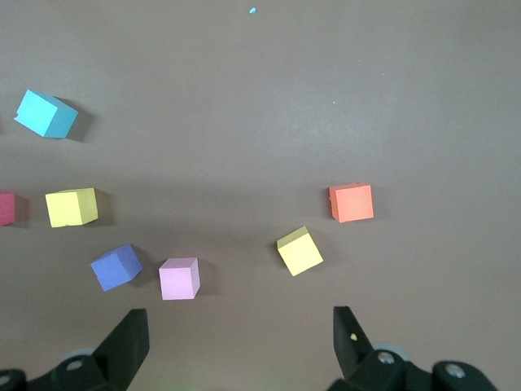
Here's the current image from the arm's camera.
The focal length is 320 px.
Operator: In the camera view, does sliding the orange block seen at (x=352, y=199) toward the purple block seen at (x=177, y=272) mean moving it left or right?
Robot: left
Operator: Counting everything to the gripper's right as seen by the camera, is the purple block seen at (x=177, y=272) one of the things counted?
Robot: no
